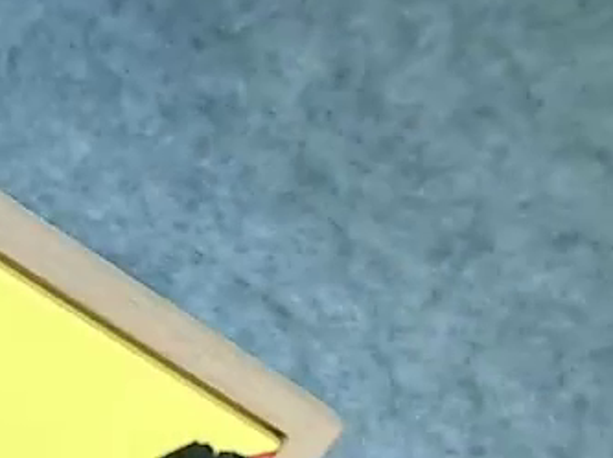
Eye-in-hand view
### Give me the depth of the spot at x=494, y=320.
~199 mm

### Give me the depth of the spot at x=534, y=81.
~195 mm

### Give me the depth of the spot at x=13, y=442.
~179 mm

